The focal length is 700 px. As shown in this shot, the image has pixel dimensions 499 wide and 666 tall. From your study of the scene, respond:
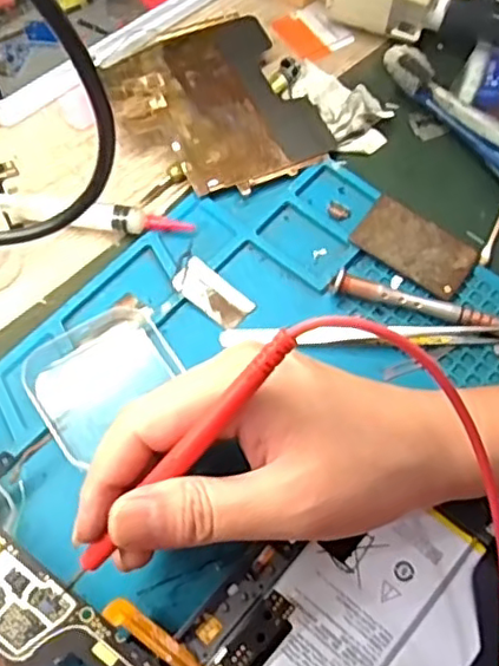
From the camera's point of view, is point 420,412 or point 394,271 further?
point 394,271

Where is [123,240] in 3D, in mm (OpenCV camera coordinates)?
(-65, -47, 368)

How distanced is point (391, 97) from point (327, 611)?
0.948 feet

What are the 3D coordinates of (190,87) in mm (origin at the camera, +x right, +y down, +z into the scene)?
(-33, -137, 403)

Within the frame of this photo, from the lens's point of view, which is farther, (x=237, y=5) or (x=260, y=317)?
(x=237, y=5)

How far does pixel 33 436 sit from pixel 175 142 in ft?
0.566

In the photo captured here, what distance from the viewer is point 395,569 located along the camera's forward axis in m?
0.284

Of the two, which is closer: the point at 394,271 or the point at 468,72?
the point at 394,271

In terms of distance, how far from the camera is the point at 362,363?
1.105 feet

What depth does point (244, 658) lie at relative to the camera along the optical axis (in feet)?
0.864

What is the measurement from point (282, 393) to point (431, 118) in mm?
246

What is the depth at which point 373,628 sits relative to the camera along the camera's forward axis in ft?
0.898

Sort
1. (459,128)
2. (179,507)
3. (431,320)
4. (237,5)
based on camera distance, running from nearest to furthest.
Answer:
(179,507), (431,320), (459,128), (237,5)

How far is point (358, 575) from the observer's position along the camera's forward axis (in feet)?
0.929

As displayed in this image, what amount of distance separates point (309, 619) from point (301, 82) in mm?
293

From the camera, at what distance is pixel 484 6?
0.432 m

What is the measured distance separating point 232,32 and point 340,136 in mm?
94

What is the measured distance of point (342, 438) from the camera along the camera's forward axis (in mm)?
234

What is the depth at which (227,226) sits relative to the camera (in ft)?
1.214

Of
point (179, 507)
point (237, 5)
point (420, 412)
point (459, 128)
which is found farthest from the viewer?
point (237, 5)

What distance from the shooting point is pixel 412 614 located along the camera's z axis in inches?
10.89

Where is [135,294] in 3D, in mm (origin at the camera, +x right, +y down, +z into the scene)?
(-56, -19, 352)

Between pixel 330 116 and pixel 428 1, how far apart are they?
0.082 m
